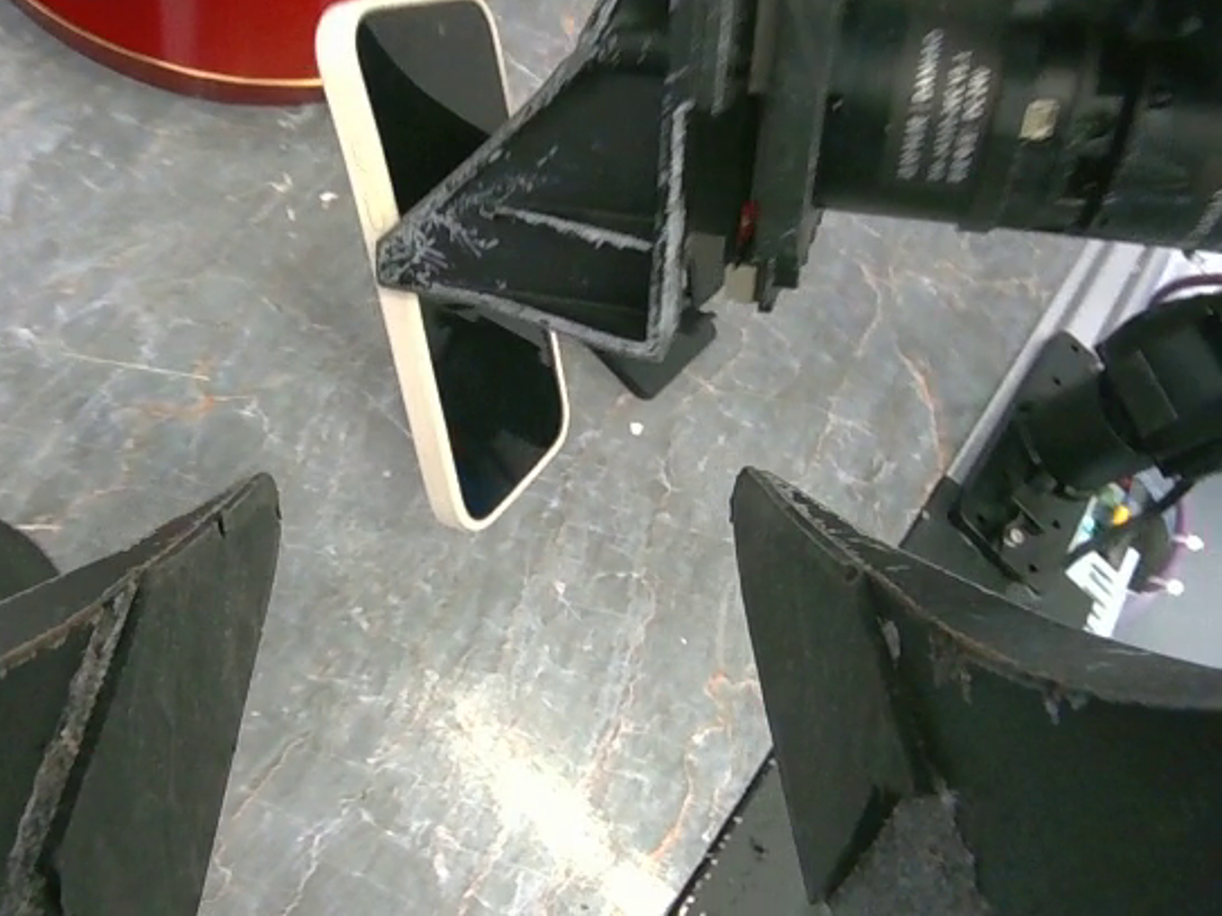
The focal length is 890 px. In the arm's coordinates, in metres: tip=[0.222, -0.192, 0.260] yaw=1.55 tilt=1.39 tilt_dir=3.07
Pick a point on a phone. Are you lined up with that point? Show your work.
Phone: pixel (408, 61)
Spot straight below the gripper: (335, 706)
Offset right in the picture: about -0.019 m (as if seen from straight overhead; perspective puts the point's pixel right of the landing spot)
Offset up in the picture: about 0.128 m
Picture right, in the arm's axes = (cos(yaw), sin(yaw)) = (cos(1.55), sin(1.55)) = (0.021, 1.000)
Picture up, in the arm's axes = (-sin(yaw), cos(yaw)) = (-1.000, 0.021)
Move = offset right * picture right + offset up * picture up = -0.019 * (0.021, 1.000) + 0.128 * (-1.000, 0.021) = (-0.128, -0.016) m
New position = tip + move = (0.222, -0.192) + (-0.128, -0.016) = (0.094, -0.208) m
Distance to move = sqrt((-0.128)^2 + (-0.016)^2) = 0.129 m
Lined up (within 0.02 m)? 0.129 >= 0.02, so no
